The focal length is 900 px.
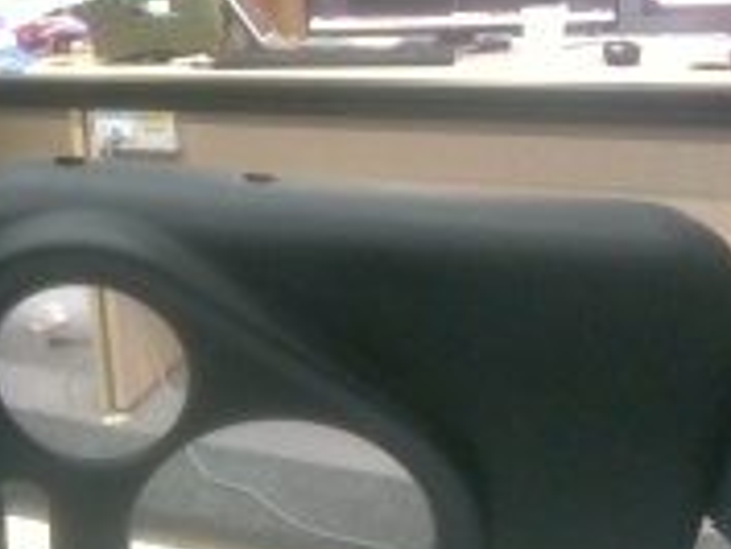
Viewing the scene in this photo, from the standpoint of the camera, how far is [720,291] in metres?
0.085

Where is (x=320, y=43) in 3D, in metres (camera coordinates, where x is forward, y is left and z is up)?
(1.809, 0.095, 0.468)

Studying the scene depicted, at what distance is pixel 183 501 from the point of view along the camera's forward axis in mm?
1648

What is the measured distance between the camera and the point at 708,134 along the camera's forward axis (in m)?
1.432

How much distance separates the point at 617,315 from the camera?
3.27 inches

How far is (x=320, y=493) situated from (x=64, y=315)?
96.4 centimetres

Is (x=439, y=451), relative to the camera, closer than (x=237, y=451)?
Yes

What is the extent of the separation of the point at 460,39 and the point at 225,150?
54.0cm

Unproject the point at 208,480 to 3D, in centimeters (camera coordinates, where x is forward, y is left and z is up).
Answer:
(170.4, 30.2, -39.4)

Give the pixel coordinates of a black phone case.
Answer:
(328, 443)

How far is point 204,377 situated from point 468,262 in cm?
2.5

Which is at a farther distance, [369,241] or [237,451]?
[237,451]

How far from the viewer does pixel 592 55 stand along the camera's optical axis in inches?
62.72

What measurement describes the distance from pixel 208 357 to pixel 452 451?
0.024 metres

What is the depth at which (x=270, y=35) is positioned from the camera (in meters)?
1.810

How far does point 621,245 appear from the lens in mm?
82

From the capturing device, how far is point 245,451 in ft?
5.938

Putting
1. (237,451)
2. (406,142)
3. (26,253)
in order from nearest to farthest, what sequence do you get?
(26,253) → (406,142) → (237,451)
